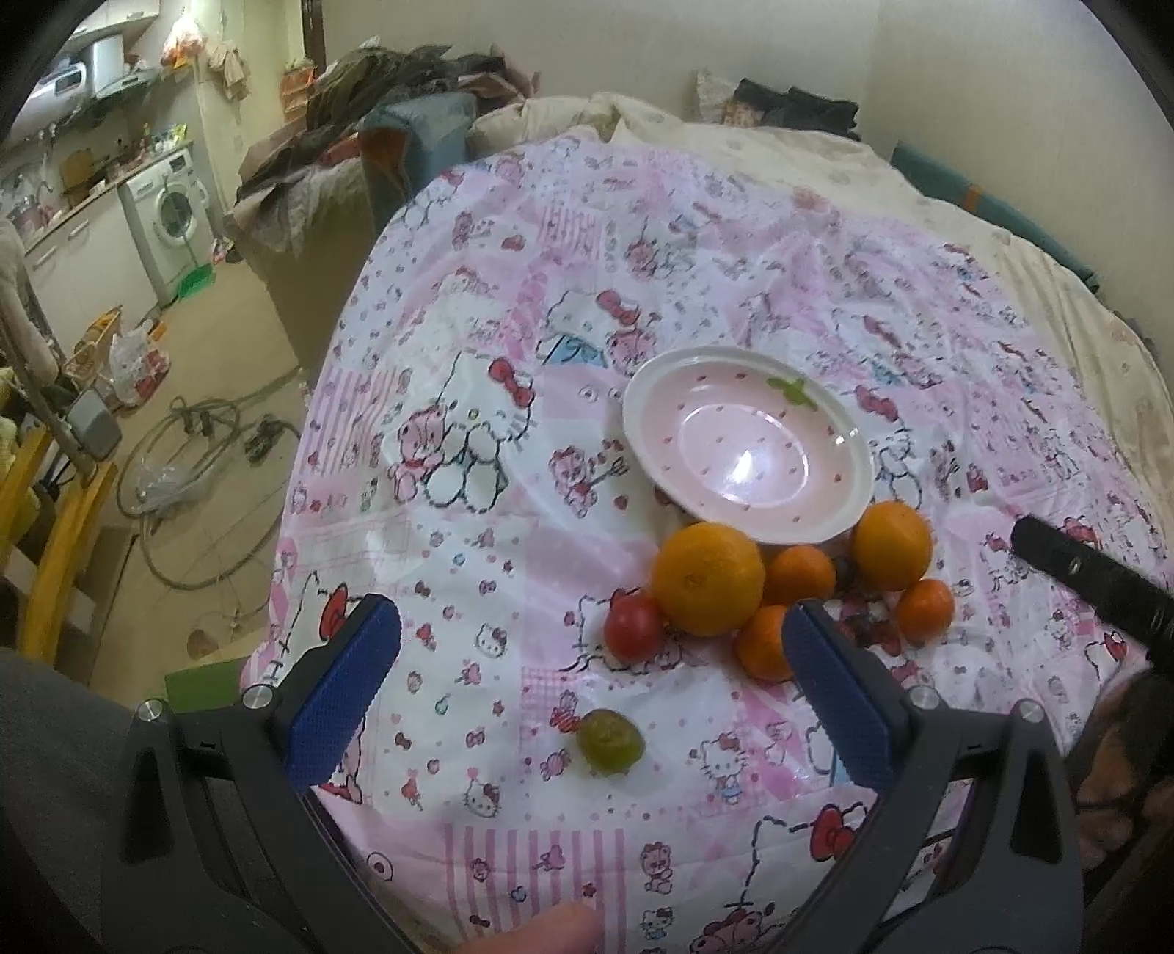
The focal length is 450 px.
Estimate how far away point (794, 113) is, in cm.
106.3
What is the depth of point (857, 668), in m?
0.071
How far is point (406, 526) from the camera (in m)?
0.249
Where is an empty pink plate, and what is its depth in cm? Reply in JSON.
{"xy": [661, 397], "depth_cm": 34.8}
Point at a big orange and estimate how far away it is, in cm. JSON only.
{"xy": [709, 580], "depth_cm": 21.8}
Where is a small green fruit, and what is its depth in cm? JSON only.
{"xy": [611, 742], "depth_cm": 17.4}
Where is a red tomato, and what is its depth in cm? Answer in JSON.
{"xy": [635, 626], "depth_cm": 22.0}
